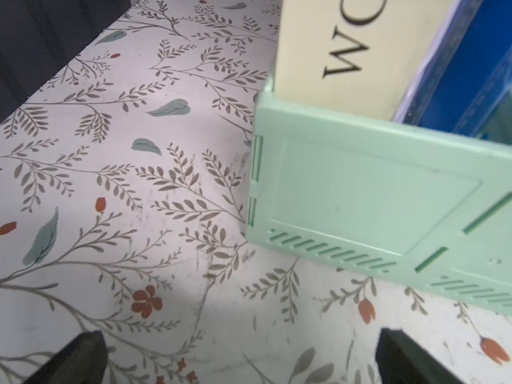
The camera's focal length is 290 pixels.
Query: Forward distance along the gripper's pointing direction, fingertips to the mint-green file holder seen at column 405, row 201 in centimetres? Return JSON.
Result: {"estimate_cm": 1.9}
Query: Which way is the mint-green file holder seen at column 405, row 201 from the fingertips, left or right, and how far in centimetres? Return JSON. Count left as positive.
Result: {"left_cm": -5.5}
